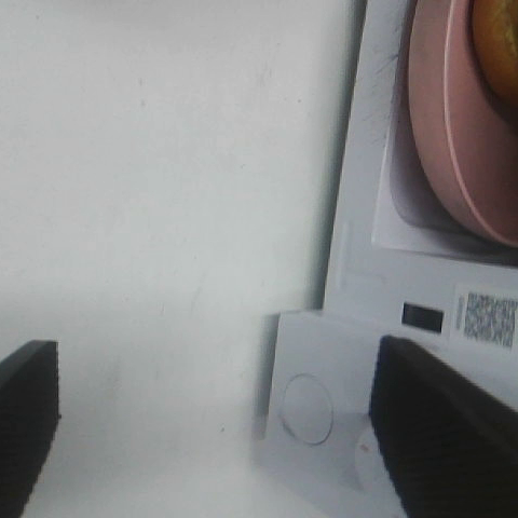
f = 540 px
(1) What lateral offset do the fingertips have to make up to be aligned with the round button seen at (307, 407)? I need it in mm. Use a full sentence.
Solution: Centering the tool tip on the round button seen at (307, 407) calls for a sideways translation of 50 mm to the right.
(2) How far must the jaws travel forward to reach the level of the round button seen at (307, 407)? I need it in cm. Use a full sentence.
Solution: To be level with the round button seen at (307, 407), the gripper must still advance 13.3 cm.
